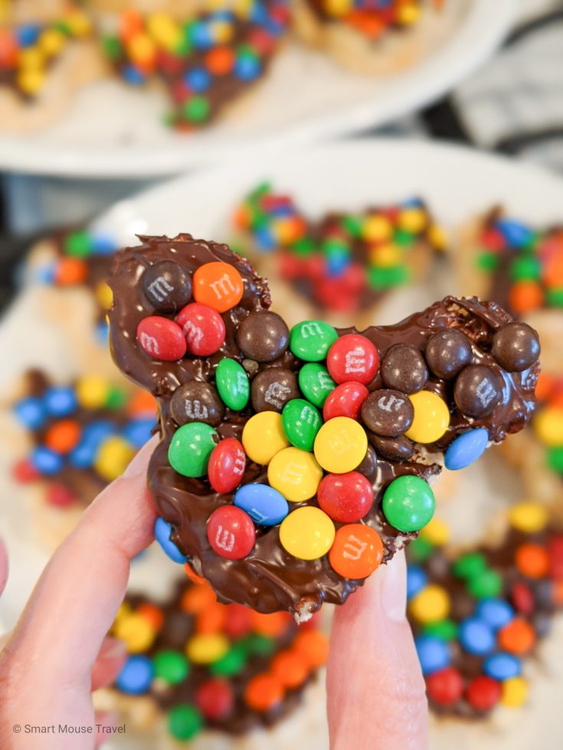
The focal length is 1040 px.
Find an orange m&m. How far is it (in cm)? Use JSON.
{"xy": [355, 551], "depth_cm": 24.8}
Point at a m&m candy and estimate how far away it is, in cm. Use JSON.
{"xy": [227, 465], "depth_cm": 25.0}
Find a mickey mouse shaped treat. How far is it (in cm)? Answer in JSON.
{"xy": [302, 421], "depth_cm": 25.3}
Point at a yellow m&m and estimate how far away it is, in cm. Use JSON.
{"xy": [295, 474], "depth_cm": 25.1}
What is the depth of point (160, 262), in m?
0.267
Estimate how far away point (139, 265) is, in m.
0.270
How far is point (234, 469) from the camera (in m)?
0.252
